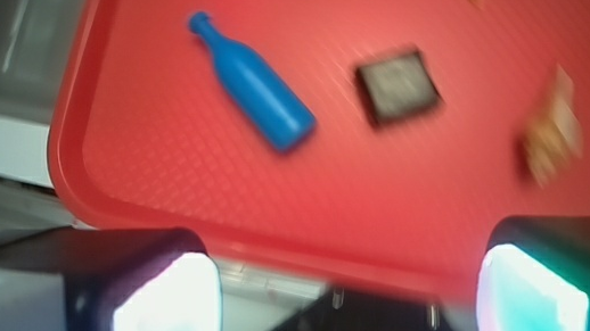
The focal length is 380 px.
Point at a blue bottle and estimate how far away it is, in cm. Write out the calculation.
Pixel: (251, 81)
Opposite edges: (229, 92), (265, 62)
Apparent size = √((265 − 229)² + (92 − 62)²) = 47 px
Physical size ≈ 3.4 cm
Distance = focal length × physical size / apparent size = 380 × 3.4 / 47 = 27.5 cm
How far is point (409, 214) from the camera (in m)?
0.277
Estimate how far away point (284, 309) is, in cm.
27.0
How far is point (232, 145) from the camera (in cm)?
28.3
